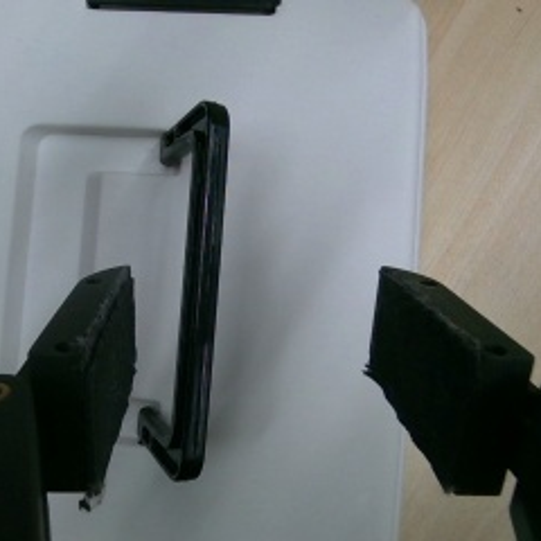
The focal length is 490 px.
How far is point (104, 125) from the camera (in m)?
0.176
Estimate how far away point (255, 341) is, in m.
0.172
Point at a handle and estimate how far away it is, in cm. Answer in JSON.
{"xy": [204, 280], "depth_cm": 13.0}
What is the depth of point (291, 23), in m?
0.174
